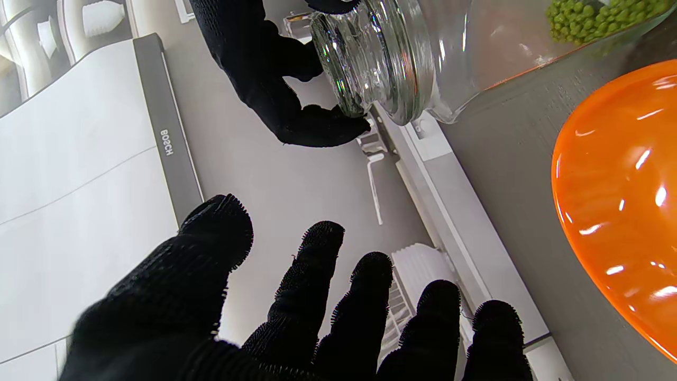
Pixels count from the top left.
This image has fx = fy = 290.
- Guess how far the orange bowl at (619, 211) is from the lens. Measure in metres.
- approx. 0.179 m
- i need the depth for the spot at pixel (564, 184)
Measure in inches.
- approx. 7.3 in
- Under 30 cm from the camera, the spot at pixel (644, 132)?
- yes
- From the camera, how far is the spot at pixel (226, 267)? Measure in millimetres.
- approx. 76 mm
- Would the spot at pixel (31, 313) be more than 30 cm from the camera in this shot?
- yes
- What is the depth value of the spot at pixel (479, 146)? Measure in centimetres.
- approx. 41.7 cm
